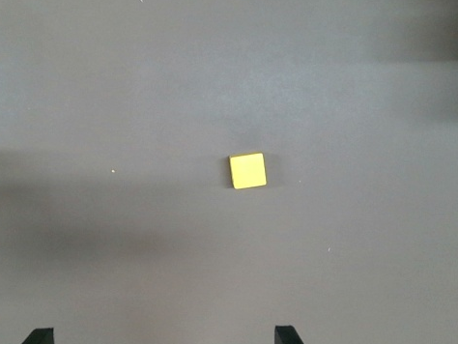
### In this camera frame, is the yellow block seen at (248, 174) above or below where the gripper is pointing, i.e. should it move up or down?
In the picture, up.

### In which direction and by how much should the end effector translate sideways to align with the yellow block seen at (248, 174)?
I'd say 105 mm to the right.

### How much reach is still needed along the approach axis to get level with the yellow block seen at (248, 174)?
About 416 mm.

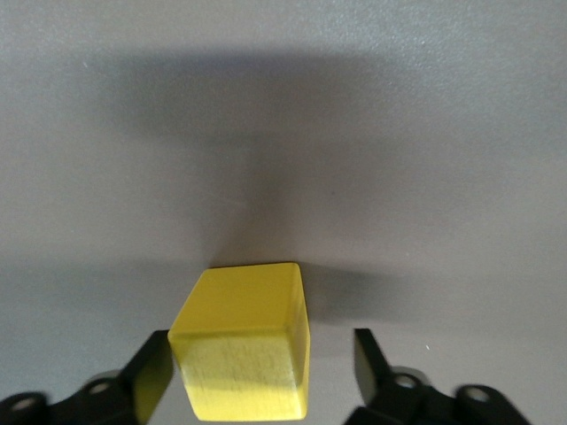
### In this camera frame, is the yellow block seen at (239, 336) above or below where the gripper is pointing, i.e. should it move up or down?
In the picture, up.

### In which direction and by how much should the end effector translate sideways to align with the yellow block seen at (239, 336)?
I'd say 7 mm to the left.

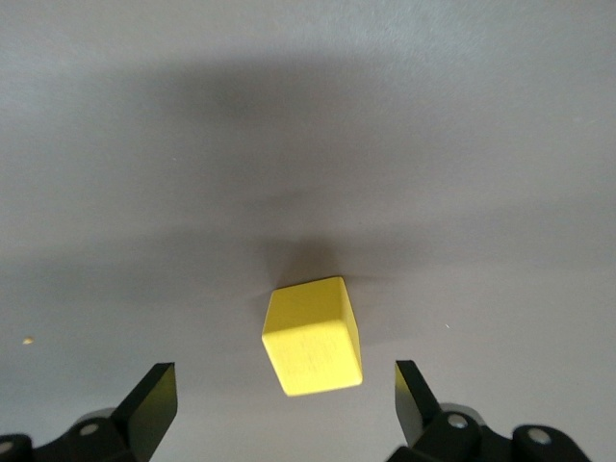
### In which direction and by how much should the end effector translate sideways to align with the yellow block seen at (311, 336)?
I'd say 12 mm to the right.

